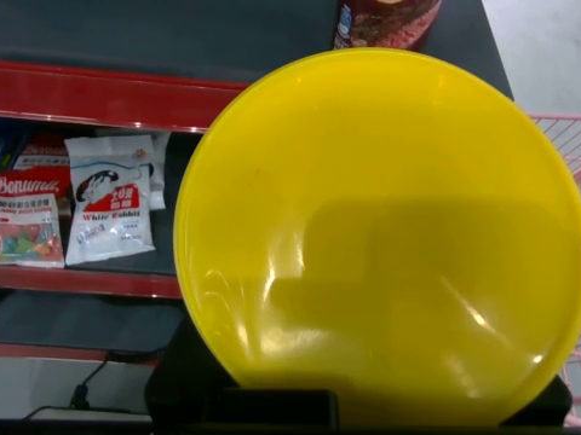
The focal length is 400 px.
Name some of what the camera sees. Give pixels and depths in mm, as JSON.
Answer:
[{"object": "snack bags", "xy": [109, 198], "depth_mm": 664}]

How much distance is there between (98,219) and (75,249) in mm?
61

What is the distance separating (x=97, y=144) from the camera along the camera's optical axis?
0.692 metres

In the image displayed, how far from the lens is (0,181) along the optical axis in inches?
26.40

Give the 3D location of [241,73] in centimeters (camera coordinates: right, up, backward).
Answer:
(-3.6, 10.5, -28.7)

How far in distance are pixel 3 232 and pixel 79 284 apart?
0.478 feet

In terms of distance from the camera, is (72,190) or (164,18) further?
(72,190)

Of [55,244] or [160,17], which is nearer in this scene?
[160,17]

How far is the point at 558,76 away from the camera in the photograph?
1832 millimetres

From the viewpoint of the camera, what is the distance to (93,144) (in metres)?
0.691

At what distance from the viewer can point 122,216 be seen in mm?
660

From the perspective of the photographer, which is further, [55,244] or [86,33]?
[55,244]

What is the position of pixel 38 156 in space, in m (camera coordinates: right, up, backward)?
(-0.450, 0.109, -0.712)

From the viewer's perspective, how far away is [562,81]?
1.817m

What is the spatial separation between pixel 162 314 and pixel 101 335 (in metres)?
0.154

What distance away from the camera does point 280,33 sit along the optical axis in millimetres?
317

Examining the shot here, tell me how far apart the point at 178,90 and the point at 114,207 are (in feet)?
1.434

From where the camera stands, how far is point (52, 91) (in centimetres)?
28.9
